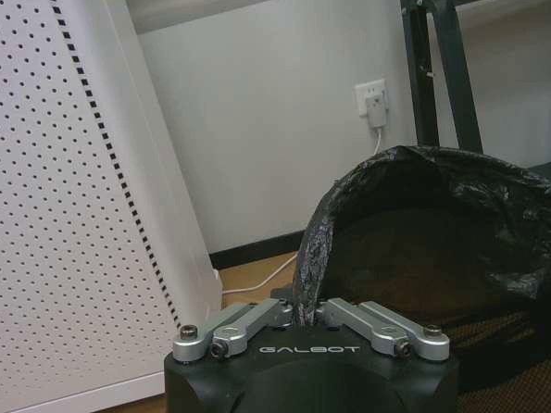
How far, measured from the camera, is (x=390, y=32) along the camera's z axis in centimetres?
96.2

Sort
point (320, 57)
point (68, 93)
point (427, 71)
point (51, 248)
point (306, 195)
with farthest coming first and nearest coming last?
point (306, 195), point (320, 57), point (427, 71), point (51, 248), point (68, 93)

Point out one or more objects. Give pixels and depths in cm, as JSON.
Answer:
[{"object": "bin", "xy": [426, 262], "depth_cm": 28.0}, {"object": "wall socket", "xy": [363, 94], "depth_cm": 99.7}]

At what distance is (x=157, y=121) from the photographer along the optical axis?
27.38 inches

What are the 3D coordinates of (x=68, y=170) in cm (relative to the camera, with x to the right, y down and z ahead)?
(-27.5, -4.7, 48.6)

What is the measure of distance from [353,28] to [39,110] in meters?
0.783

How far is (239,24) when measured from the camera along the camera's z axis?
0.932m

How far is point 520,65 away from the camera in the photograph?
1009 mm

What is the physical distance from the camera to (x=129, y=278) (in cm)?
53.8

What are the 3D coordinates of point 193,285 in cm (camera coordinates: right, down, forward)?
(-13.9, 13.4, 61.5)

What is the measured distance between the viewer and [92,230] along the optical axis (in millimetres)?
512

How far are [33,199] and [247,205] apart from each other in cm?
63.5

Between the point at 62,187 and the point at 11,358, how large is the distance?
29.4 cm

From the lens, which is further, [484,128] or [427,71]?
[484,128]

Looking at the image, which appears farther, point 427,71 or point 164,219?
point 427,71

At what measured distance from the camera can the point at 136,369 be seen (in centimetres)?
58.4

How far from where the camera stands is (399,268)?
281mm

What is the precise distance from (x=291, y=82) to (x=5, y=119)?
0.685 m
